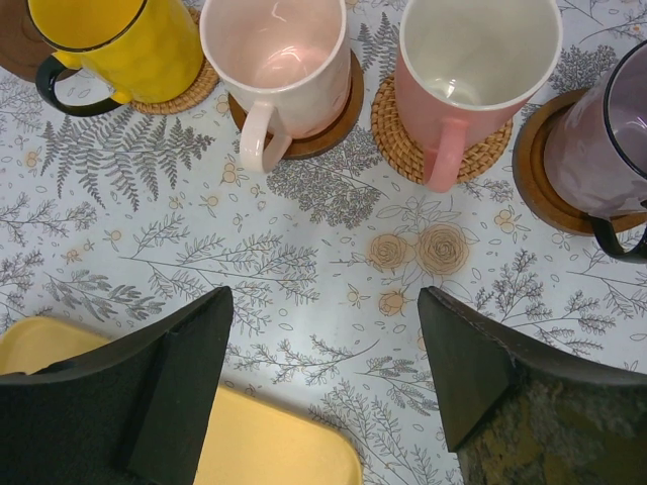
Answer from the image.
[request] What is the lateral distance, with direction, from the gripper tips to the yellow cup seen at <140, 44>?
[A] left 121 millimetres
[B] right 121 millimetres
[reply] A
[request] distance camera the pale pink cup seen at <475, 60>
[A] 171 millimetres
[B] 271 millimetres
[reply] B
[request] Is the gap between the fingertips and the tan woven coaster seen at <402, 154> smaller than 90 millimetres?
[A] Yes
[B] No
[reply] B
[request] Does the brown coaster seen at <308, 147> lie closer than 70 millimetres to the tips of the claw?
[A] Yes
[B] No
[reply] B
